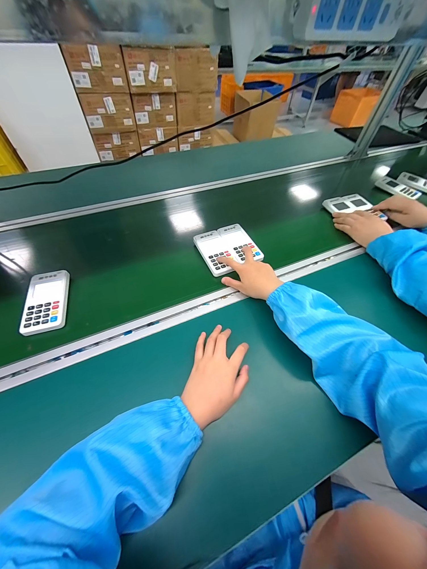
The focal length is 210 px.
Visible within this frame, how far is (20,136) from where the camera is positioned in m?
1.184

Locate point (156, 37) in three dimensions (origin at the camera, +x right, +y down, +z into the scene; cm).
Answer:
(-7.2, -31.3, 26.5)

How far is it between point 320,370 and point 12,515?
402 millimetres

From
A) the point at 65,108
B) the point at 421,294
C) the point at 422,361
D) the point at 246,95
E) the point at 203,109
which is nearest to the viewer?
the point at 422,361

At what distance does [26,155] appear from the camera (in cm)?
125.1

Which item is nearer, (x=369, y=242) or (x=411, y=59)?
(x=369, y=242)

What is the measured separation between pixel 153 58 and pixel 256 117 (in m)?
0.767

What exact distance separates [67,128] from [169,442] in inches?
67.89

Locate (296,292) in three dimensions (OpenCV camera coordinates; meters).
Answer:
(0.147, 0.015, 0.371)

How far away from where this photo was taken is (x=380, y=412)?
0.898ft

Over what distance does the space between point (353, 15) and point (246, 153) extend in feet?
3.445

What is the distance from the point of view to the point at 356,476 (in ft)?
2.088

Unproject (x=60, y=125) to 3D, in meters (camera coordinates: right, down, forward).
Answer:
(-0.901, -0.942, 1.236)

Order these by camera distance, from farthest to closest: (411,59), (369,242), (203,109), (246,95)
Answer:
(246,95)
(203,109)
(411,59)
(369,242)

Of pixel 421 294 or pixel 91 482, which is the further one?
pixel 421 294

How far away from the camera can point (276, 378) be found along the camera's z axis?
0.369 metres

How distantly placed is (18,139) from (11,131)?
41 millimetres

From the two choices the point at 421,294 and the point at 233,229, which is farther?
the point at 233,229

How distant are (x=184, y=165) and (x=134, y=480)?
126.8cm

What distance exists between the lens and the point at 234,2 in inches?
9.91

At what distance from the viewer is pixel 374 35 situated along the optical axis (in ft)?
1.092

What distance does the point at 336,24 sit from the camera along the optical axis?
1.008 ft

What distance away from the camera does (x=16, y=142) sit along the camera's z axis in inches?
47.04
